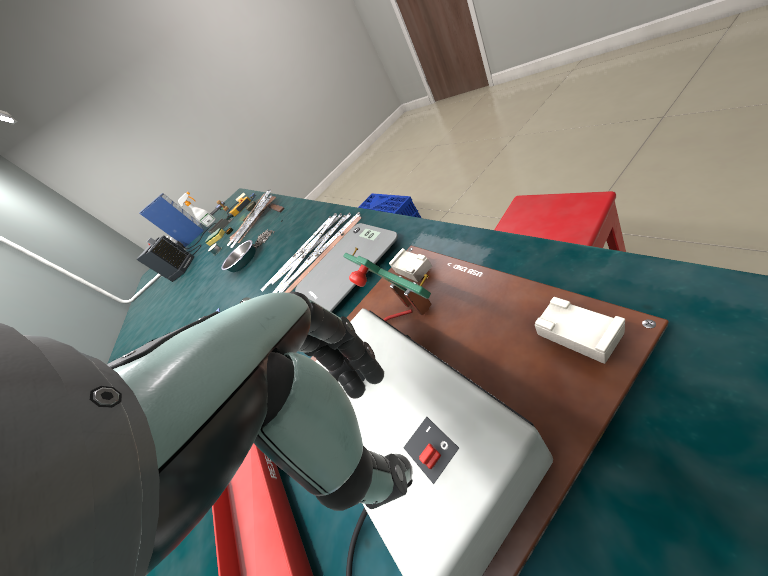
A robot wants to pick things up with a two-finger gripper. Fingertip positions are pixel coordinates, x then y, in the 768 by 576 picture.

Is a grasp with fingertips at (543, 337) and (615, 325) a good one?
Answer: No

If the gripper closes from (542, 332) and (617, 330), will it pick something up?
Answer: No

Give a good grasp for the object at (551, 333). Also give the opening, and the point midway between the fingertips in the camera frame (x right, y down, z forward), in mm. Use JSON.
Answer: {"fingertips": [[561, 355], [593, 308]], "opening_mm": 59, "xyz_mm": [186, 42, 264]}

